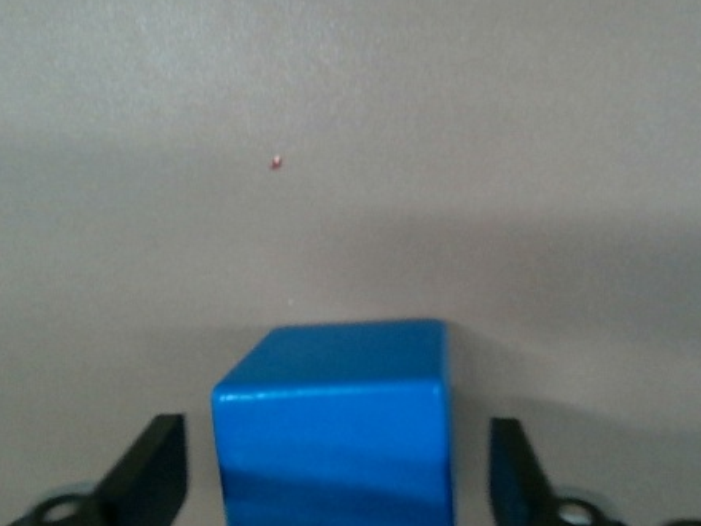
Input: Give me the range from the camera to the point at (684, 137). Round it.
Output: 6 inches.
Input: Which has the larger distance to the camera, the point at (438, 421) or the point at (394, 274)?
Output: The point at (394, 274).
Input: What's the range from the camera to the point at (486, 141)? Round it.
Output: 6 inches.
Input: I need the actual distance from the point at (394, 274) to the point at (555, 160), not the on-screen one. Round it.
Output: 2 inches.
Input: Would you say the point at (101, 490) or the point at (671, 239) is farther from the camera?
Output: The point at (671, 239).
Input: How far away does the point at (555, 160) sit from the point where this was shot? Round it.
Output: 6 inches.
